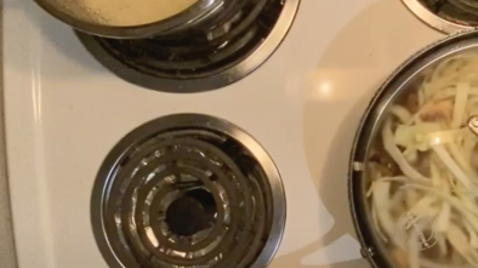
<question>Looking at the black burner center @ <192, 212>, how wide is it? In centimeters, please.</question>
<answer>Close to 5.6cm.</answer>
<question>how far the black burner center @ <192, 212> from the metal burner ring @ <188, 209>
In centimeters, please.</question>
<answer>approx 0.5cm</answer>
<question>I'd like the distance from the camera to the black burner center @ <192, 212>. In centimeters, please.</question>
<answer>Around 115.3cm.</answer>
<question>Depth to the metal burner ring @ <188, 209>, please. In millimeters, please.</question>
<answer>The depth is 1153mm.</answer>
